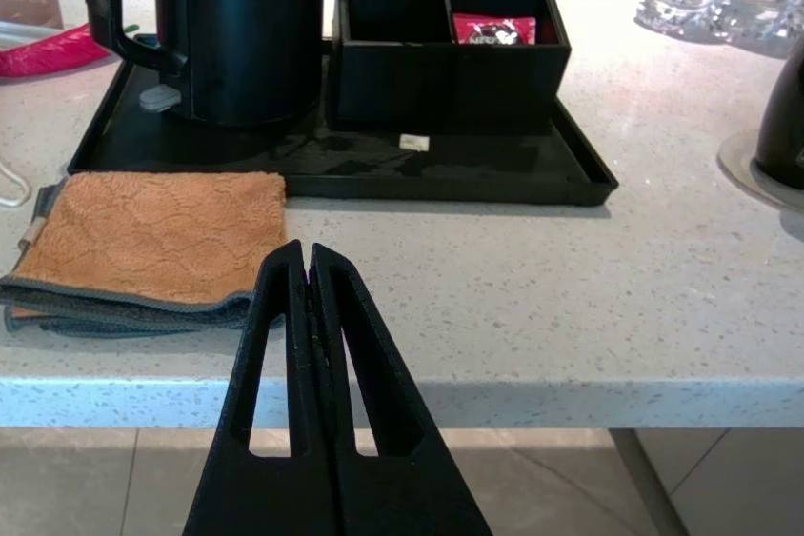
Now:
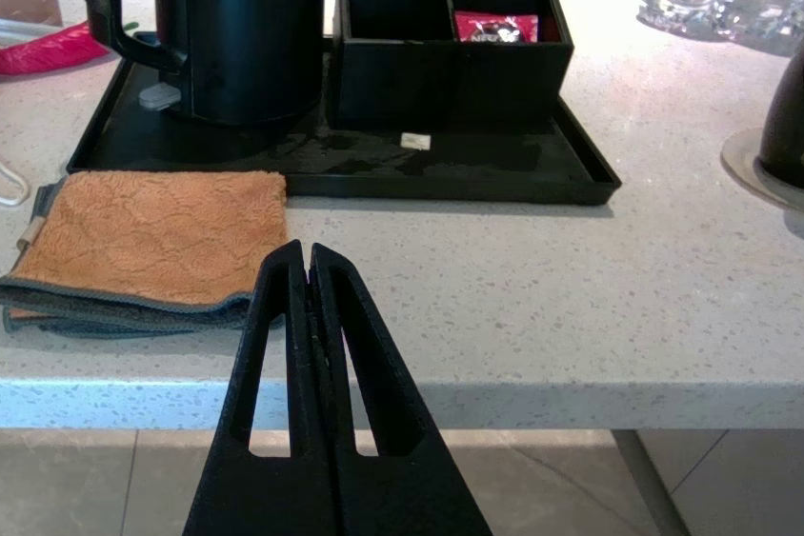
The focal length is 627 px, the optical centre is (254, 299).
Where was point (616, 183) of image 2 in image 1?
[613, 184]
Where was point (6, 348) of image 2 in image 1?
[7, 348]
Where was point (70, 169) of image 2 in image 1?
[70, 171]
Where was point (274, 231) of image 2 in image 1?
[274, 232]
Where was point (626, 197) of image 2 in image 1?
[623, 198]
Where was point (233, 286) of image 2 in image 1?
[233, 285]
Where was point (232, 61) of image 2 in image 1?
[232, 63]
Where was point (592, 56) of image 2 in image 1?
[589, 58]
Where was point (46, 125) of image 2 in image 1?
[46, 126]
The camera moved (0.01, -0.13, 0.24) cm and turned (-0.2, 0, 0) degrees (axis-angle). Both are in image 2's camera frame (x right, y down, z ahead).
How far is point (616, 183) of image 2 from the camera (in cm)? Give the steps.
In image 1: (613, 184)
Lens distortion: small
Corrected for the turn = (613, 184) rotated by (0.2, 0, 0) degrees = (613, 182)
Shift in x = 613 - 616 = -3 px, too small to triangulate
Depth ≈ 39.8 cm
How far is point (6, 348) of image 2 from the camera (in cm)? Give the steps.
In image 1: (7, 348)
Lens distortion: small
Corrected for the turn = (7, 348) rotated by (0.2, 0, 0) degrees = (7, 346)
Shift in y = 346 - 348 = -2 px, too small to triangulate
Depth ≈ 30.6 cm
